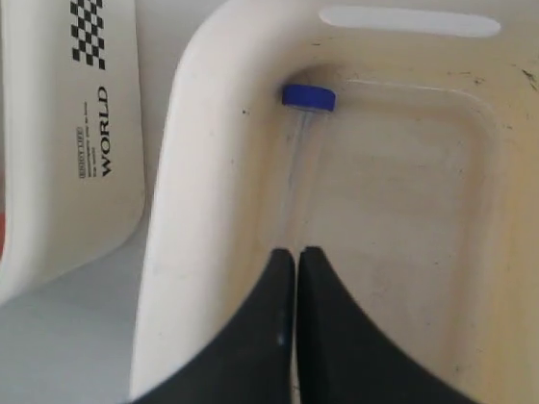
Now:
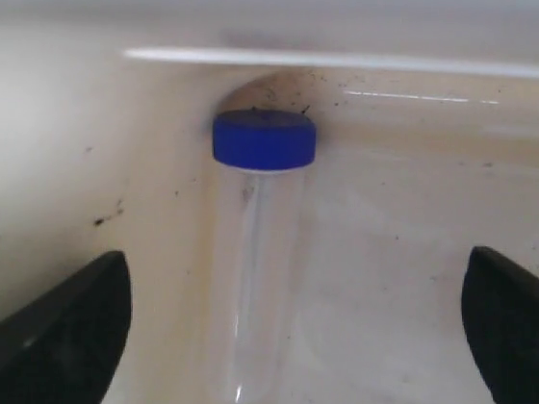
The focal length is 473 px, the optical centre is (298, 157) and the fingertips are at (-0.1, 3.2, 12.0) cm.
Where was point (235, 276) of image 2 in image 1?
[284, 171]
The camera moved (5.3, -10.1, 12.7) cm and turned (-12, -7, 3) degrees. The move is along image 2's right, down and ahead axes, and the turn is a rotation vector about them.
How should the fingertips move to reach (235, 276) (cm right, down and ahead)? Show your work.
In image 1: (284, 171)
Lens distortion: small
Without the rotation = (284, 171) rotated by (12, 7, -3) degrees = (340, 70)
Parallax in y = 70 - 276 = -206 px
Pixels from centre = 70 - 157 = -87 px
Depth = (focal length * move down - pixels from centre * move ahead) / parallax = (473 * (-10.1) - (-87) * 12.7) / (-206) = (-4777.3 - (-1104.9)) / (-206) = -3672.4 / (-206) = 17.8 cm
Right of the camera = (x - centre x) * depth / focal length = (235 - 298) * 17.8 / 473 = -2.4 cm
Down from the camera = (y - centre y) * depth / focal length = (276 - 157) * 17.8 / 473 = 4.5 cm
Offset = (right, down, depth) - fingertips = (-2.4, 4.5, 17.8) - (-0.1, 3.2, 12.0) = (-2.3, 1.3, 5.8) cm
Between the fingers? no
